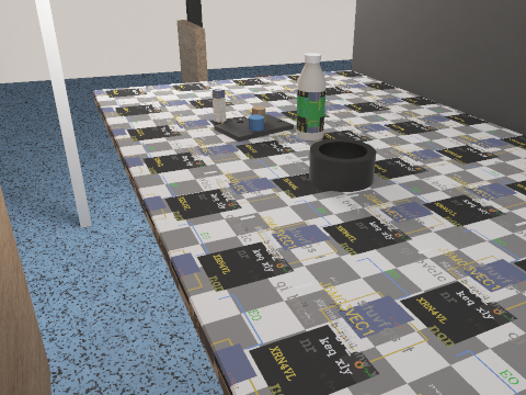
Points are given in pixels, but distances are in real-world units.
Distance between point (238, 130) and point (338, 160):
30.3 centimetres
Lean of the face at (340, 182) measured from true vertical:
0°
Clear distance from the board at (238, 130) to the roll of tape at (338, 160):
18.5 centimetres
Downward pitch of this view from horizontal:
26°
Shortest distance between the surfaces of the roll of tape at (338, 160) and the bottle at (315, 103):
12.8 centimetres
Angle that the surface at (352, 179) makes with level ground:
90°
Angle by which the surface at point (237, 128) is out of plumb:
90°
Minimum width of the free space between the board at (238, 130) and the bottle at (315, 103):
2.6 centimetres
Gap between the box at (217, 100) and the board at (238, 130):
3.1 centimetres
